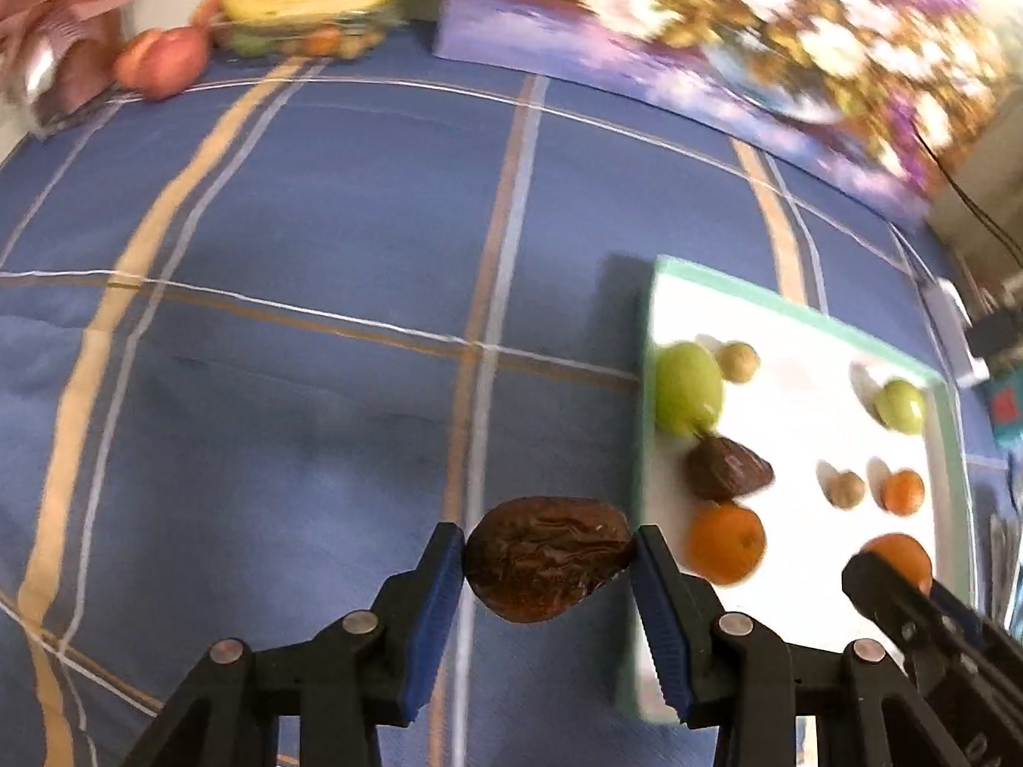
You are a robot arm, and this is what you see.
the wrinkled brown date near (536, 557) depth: 10.5 centimeters
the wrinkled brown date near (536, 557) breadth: 4.1 centimeters
